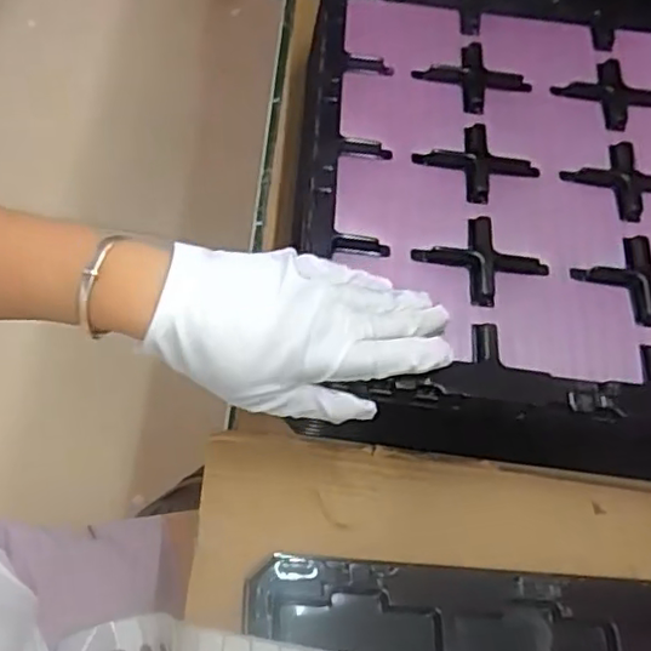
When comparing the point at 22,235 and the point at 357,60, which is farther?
the point at 357,60

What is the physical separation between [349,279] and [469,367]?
8.8 centimetres

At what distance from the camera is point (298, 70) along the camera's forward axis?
2.122 ft

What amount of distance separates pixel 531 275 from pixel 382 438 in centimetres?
14.2

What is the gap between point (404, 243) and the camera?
48.5 centimetres

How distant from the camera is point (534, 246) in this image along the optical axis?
0.49m

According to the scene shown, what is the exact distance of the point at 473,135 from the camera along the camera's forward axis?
53.2cm

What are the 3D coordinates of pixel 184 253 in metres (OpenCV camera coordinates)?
(-0.079, -0.039, 0.390)

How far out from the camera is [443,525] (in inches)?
18.37

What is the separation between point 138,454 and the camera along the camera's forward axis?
1.14 m

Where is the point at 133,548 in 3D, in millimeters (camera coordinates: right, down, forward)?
(-155, 181, 551)

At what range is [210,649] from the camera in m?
0.39

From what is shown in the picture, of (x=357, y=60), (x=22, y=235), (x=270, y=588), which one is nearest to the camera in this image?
(x=22, y=235)

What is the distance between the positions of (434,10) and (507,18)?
0.06 m

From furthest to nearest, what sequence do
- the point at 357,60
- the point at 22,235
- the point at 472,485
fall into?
the point at 357,60 > the point at 472,485 > the point at 22,235

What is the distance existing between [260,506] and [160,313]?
16.0 cm

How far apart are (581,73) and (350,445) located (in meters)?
0.33

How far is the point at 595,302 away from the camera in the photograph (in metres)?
0.49

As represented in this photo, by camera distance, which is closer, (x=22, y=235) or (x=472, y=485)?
(x=22, y=235)

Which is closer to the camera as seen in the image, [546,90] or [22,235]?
[22,235]

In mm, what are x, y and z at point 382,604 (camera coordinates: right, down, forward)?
(32, 167, 428)

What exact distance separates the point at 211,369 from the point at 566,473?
0.869 feet

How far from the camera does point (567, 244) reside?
50.2cm
